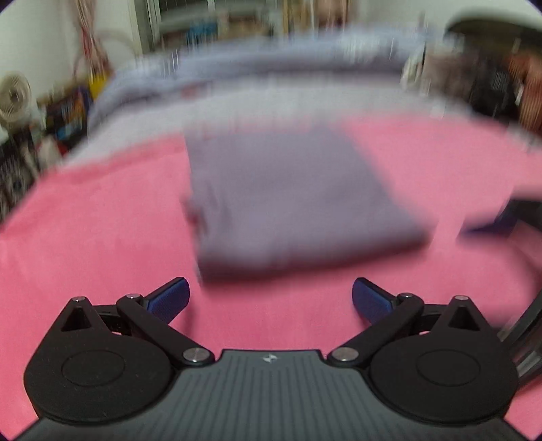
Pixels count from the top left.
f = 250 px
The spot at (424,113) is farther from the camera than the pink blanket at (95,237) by 0.315m.
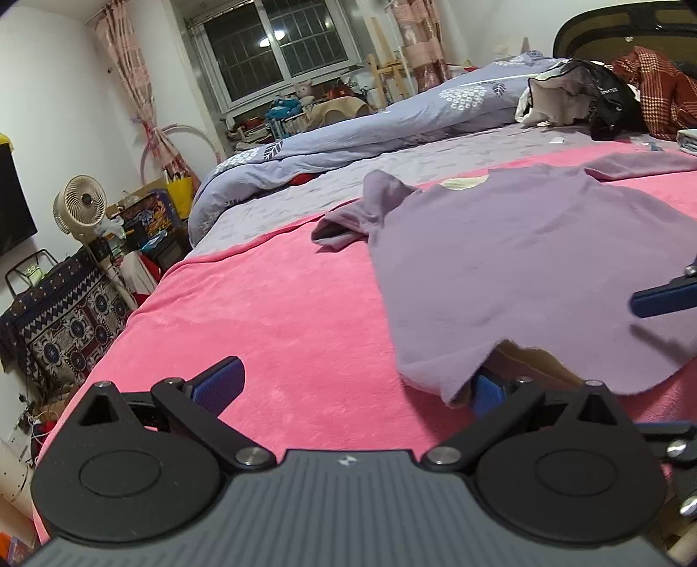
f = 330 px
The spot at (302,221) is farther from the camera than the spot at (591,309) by 0.436m.
